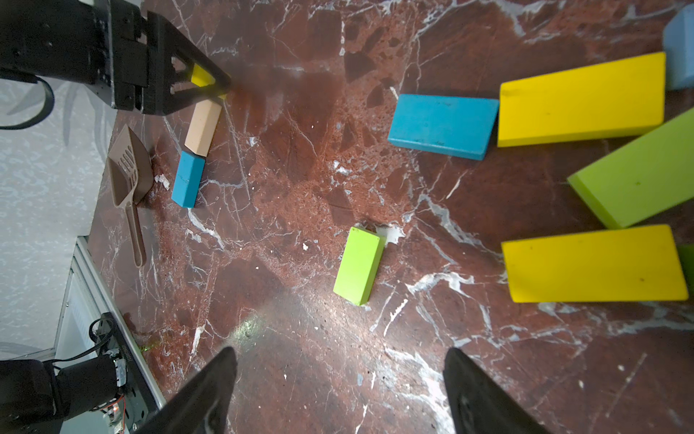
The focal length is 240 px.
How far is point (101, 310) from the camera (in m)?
0.443
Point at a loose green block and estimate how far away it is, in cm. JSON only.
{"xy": [359, 264], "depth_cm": 17.8}
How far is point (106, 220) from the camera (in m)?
0.450
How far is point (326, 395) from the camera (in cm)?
20.3
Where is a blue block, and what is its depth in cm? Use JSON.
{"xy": [187, 179], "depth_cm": 29.2}
